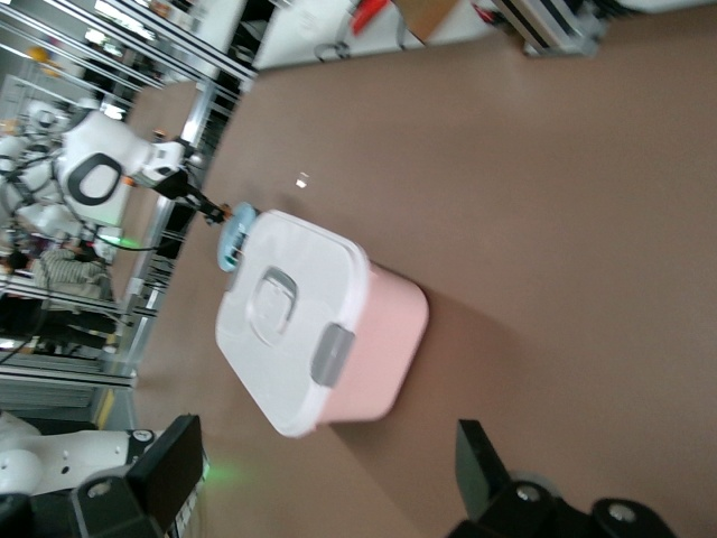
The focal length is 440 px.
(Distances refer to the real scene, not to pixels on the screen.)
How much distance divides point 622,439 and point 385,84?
26.86 inches

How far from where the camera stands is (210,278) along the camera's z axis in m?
1.24

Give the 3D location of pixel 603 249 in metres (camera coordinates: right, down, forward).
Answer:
(0.237, -0.021, 0.422)

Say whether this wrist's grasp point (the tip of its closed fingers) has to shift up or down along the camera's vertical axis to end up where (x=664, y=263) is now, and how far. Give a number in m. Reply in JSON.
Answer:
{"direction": "up", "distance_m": 0.066}

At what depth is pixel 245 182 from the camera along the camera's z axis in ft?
4.02

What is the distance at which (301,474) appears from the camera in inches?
26.95

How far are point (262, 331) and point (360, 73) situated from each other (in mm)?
592

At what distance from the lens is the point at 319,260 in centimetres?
52.3

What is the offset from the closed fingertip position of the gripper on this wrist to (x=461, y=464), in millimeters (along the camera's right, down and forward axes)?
(43, 3, -24)

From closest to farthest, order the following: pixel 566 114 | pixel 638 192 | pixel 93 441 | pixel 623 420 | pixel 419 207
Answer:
pixel 623 420
pixel 638 192
pixel 566 114
pixel 419 207
pixel 93 441

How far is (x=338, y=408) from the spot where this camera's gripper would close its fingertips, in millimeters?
352

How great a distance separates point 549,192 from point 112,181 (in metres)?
0.87

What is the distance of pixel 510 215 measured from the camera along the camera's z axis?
20.39 inches

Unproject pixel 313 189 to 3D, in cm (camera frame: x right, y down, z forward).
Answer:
(-10.1, -16.9, 90.9)

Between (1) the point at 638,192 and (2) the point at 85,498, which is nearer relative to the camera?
(2) the point at 85,498

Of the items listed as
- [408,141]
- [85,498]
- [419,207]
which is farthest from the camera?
[408,141]

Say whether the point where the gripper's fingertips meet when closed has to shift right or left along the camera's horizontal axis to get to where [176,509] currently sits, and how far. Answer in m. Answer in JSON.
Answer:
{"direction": "left", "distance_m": 0.045}

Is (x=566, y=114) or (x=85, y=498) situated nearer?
(x=85, y=498)

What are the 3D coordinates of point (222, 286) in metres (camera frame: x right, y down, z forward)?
(-0.368, 0.041, 1.148)

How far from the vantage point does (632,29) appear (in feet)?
1.51

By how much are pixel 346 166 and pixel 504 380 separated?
52.2 centimetres

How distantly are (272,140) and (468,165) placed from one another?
0.72 m

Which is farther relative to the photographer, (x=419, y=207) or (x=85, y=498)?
(x=419, y=207)

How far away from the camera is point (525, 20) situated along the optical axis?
0.50 metres

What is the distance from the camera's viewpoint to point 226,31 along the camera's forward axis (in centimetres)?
207.9

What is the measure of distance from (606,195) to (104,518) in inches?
18.72

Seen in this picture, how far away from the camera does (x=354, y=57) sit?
3.061 ft
